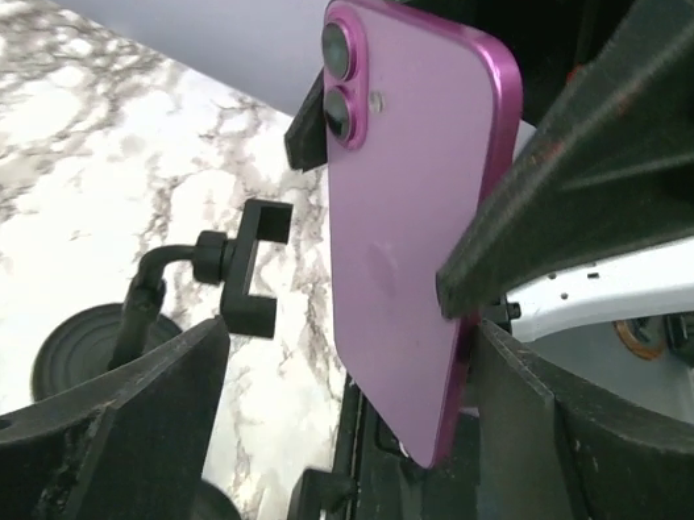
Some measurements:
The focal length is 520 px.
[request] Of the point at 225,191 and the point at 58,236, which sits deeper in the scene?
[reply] The point at 225,191.
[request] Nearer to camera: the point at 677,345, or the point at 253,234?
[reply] The point at 253,234.
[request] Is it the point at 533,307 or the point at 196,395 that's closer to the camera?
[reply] The point at 196,395.
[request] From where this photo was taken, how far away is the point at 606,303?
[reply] 37.3 centimetres.
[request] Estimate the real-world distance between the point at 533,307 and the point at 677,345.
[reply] 47.5 centimetres.
